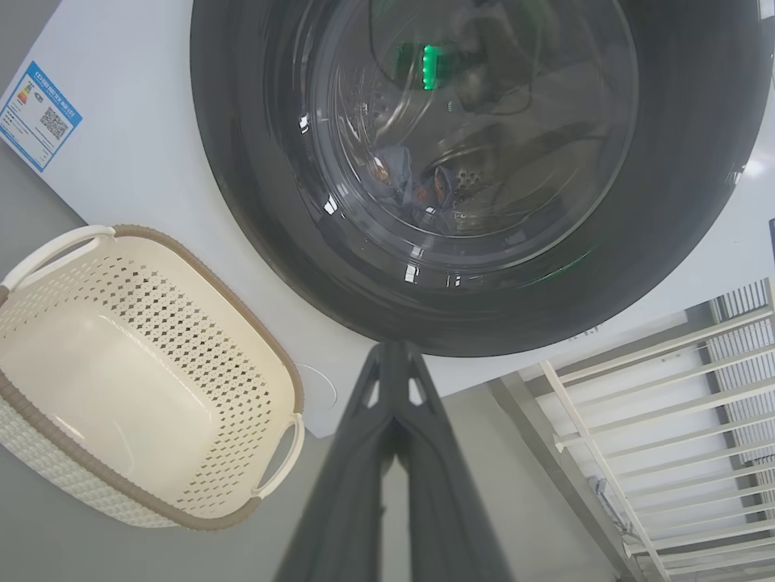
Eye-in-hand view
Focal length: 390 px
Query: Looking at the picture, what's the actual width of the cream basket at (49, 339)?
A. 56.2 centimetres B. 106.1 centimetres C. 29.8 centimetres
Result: C
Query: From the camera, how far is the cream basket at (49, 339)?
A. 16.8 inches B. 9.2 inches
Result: A
